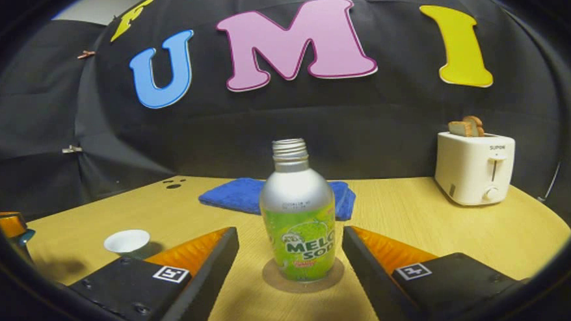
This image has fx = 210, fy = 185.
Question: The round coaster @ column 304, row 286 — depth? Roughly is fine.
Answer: Approx. 20 cm

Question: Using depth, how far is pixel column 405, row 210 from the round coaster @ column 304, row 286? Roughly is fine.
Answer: Approx. 26 cm

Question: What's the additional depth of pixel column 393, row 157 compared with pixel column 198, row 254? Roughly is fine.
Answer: Approx. 43 cm

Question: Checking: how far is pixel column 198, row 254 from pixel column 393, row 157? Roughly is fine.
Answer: Approx. 56 cm

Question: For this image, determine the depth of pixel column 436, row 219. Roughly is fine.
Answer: Approx. 29 cm

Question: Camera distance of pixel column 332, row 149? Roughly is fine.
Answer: Approx. 57 cm

